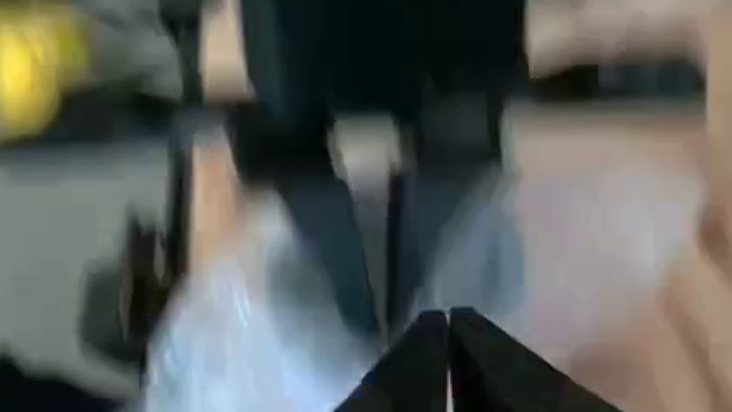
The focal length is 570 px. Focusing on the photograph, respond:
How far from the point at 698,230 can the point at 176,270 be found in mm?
287

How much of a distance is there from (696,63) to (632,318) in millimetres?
137

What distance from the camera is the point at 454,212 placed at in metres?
0.158

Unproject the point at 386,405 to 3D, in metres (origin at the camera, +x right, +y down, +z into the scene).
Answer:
(0.002, 0.023, 0.064)

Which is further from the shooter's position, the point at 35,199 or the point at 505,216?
the point at 35,199

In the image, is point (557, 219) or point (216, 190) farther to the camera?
point (216, 190)

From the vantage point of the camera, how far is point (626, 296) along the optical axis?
25.7cm

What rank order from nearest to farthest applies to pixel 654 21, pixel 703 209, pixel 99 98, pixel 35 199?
pixel 99 98
pixel 703 209
pixel 654 21
pixel 35 199

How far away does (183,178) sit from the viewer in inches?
15.87

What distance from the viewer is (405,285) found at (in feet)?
0.547

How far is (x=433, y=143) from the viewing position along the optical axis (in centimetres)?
15.9

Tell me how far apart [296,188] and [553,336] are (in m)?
0.165

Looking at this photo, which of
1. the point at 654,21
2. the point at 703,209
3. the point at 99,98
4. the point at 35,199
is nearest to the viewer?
the point at 99,98

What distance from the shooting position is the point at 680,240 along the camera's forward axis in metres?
0.265

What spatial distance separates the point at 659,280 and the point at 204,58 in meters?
0.386

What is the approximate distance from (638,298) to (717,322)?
1.34 inches

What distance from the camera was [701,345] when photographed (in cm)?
23.4

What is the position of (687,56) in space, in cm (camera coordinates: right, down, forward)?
(9.0, -4.2, 15.3)

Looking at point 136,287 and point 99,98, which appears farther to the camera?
point 136,287

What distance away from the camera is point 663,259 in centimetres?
26.2

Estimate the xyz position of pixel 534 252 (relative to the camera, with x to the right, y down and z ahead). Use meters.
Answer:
(0.087, 0.024, 0.285)

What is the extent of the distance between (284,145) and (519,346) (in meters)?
0.092

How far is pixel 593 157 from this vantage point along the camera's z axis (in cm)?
30.9
